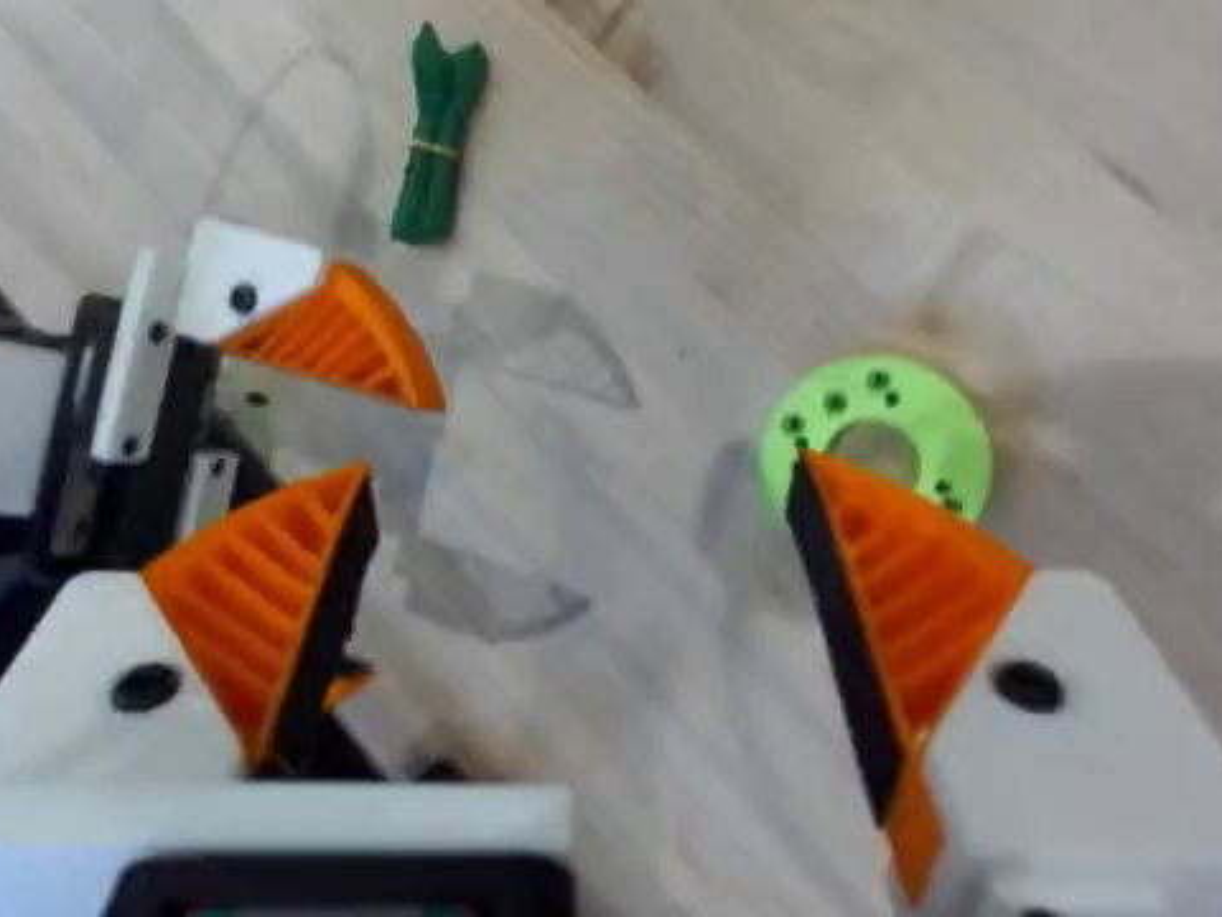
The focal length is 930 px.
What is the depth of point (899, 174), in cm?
38.2
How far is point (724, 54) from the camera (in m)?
0.407
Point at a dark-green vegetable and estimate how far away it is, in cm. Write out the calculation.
Position in the image: (439, 128)
Edges: (427, 245), (450, 52)
Size in the image = sqrt((450 - 427)**2 + (245 - 52)**2) = 194 px
Real size ~ 8.9 cm
Distance from the camera = focal length * real size / size in the image = 930 * 8.9 / 194 = 42.7 cm
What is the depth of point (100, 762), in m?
0.130
